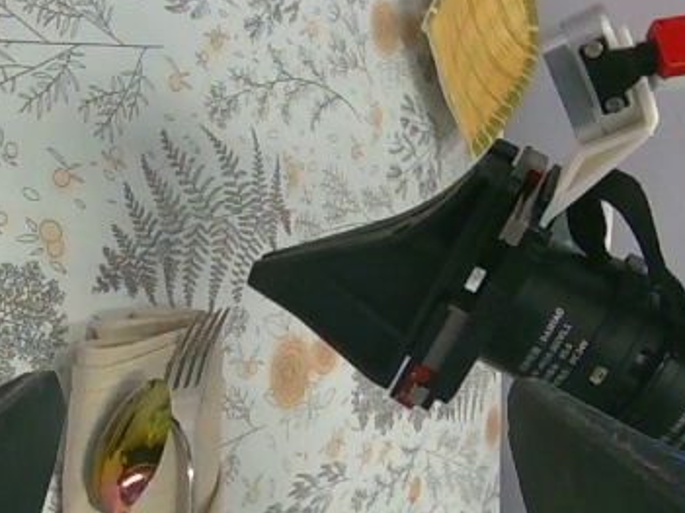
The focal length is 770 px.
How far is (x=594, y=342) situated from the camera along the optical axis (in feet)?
0.913

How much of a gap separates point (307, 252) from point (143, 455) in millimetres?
113

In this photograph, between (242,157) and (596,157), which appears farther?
(242,157)

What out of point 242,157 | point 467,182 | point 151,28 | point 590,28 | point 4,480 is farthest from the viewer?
point 242,157

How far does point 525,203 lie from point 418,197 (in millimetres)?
343

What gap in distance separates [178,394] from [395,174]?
29.0 centimetres

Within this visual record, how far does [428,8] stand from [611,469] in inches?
22.61

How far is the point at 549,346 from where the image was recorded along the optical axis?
283 mm

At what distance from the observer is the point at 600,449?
0.107m

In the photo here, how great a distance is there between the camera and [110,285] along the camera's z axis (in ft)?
1.141

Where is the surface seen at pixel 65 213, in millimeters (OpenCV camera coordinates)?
(-121, -19, 327)

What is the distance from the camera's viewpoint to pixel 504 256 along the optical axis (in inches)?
10.68

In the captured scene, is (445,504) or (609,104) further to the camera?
(445,504)

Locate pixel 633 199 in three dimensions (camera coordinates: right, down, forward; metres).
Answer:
(0.102, -0.020, 0.278)

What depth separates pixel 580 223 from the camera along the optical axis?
0.968ft

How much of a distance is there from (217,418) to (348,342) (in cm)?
10.5

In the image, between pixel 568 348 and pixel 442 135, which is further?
pixel 442 135

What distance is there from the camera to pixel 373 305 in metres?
0.310

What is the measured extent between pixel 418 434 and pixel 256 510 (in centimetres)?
21.6

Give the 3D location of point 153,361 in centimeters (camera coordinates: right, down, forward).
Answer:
(-8.3, 4.6, 33.0)

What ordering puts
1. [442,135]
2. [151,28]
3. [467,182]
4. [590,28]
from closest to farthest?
[590,28] < [467,182] < [151,28] < [442,135]

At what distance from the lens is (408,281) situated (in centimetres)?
30.0

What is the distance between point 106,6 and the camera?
34.7cm
